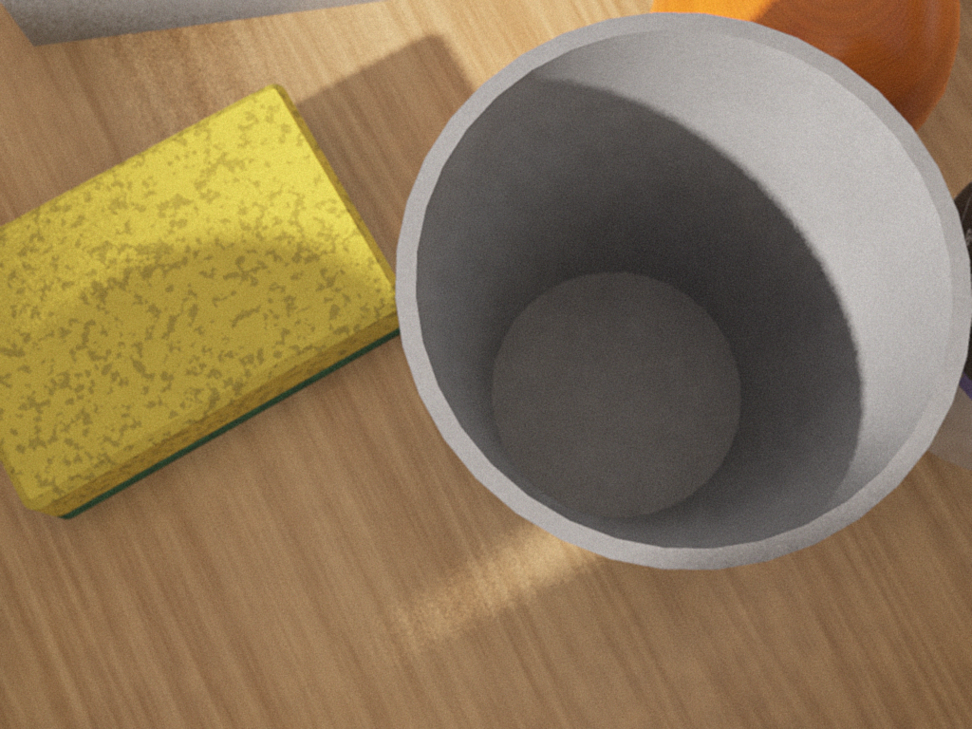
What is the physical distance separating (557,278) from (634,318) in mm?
19

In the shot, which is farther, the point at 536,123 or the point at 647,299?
the point at 647,299

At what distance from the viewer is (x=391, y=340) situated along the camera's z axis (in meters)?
0.295

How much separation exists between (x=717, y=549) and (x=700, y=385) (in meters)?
0.103

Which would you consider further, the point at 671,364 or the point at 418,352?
the point at 671,364

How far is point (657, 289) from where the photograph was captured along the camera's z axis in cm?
29.4

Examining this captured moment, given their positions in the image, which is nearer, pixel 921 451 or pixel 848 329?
pixel 921 451

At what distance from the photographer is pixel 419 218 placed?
0.655ft

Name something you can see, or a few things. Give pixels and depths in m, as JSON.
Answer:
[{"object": "sponge", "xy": [178, 302], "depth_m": 0.271}]

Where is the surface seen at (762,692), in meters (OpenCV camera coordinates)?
(0.059, 0.070, 0.280)

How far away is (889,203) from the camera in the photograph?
21.3cm

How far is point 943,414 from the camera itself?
0.194 meters

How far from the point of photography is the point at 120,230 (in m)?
0.274

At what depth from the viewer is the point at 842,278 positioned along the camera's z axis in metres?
0.235

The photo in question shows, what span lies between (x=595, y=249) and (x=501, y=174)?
0.194 ft

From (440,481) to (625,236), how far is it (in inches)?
2.62

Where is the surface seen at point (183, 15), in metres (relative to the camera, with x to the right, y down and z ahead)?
(-0.070, -0.081, 0.305)

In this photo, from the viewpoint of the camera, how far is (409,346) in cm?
19.5
